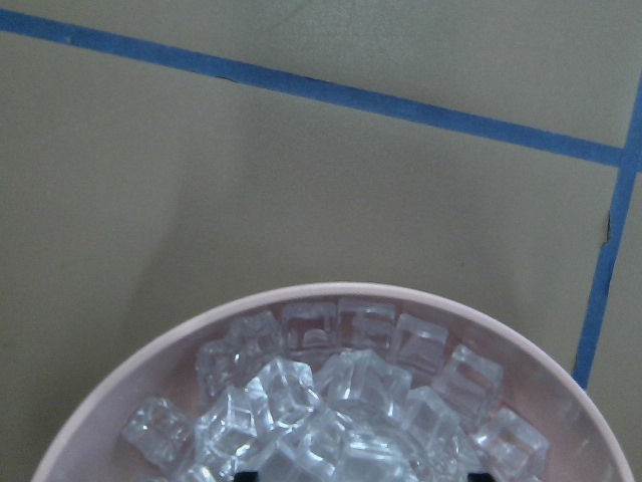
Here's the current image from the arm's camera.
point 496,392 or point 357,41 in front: point 496,392
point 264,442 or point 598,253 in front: point 264,442
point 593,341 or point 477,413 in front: point 477,413
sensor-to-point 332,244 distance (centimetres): 23.4
